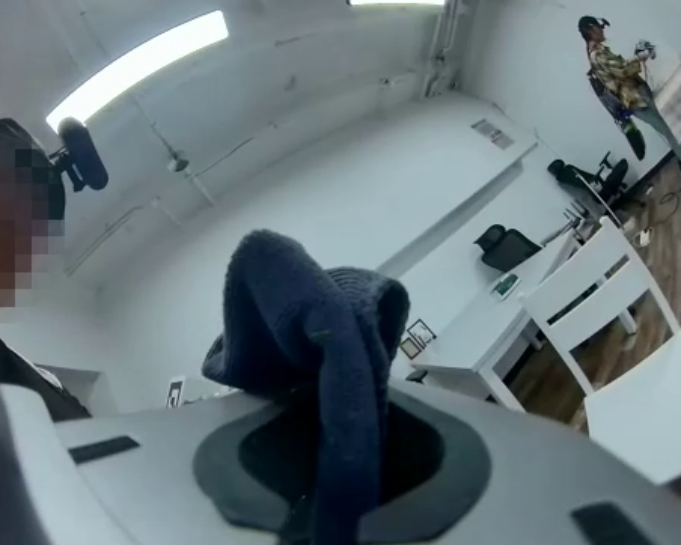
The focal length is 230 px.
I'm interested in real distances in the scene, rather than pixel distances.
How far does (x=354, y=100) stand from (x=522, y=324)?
2567 millimetres

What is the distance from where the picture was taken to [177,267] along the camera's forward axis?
1818 millimetres

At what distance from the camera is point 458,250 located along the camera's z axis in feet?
6.12

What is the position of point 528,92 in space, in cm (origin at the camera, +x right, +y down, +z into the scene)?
(235.8, -231.3, 189.2)

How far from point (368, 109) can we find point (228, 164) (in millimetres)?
1697

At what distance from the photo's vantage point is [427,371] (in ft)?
3.79

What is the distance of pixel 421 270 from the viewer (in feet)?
6.03

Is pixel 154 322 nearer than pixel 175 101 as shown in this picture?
No

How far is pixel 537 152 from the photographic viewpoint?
7.258 feet

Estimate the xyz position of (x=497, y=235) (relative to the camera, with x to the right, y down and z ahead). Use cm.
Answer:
(133.4, -31.2, 167.4)

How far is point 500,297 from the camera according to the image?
3.321 ft

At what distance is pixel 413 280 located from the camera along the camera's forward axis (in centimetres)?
181.2

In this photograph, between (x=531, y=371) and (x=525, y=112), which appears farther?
(x=525, y=112)

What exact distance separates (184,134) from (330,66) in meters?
1.51

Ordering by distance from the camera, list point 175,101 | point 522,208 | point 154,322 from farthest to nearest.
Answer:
point 522,208 → point 154,322 → point 175,101

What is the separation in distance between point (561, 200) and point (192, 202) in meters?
3.96

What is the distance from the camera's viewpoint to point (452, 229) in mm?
1942
